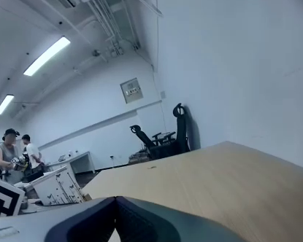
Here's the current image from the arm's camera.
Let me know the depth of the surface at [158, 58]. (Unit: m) About 1.865 meters.
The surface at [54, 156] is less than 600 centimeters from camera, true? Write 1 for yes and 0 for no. 1
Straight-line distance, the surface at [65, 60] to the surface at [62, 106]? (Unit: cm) It's about 130.5 centimeters.
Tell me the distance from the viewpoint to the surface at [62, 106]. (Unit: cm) Approximately 254.0 centimeters.
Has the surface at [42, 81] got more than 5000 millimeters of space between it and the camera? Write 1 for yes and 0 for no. 0
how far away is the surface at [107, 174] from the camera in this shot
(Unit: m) It's about 0.650 meters away.
